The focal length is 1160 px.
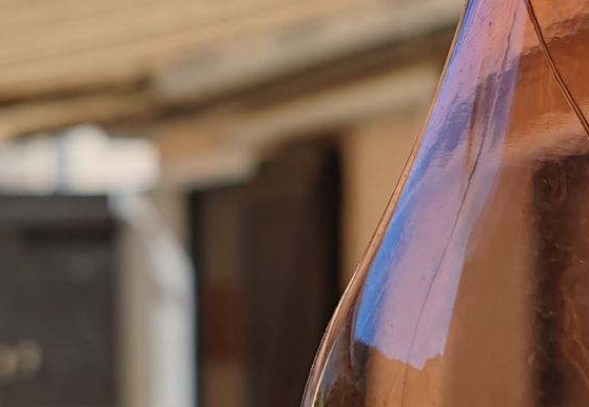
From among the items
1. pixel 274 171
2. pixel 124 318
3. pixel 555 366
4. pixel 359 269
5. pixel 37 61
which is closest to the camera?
pixel 555 366

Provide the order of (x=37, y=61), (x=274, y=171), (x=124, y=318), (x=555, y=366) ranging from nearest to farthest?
(x=555, y=366) < (x=37, y=61) < (x=274, y=171) < (x=124, y=318)

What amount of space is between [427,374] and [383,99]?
9.85 ft

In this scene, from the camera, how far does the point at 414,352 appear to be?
25cm

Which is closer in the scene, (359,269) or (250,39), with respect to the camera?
(359,269)

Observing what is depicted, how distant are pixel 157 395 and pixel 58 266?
25.9 inches

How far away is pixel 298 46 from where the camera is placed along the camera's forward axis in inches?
125

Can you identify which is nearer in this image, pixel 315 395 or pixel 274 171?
pixel 315 395

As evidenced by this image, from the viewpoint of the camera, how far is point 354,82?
333 centimetres

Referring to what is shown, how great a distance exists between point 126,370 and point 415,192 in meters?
4.52

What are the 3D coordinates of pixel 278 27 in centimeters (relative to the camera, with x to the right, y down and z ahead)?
(-4, -43, 284)

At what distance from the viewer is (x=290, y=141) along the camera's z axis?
12.5 ft

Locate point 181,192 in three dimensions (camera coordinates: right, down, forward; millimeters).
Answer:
(-447, -42, 4605)

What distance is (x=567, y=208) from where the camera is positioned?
253mm

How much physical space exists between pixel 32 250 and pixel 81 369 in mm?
525

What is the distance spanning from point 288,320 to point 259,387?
368mm

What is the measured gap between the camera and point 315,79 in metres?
3.45

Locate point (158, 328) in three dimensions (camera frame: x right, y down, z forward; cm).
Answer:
(-55, 50, 466)

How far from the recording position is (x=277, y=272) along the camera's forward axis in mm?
3833

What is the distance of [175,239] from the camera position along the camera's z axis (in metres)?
4.60

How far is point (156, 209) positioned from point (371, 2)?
213 cm

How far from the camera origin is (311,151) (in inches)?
143

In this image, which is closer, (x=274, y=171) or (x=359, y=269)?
(x=359, y=269)
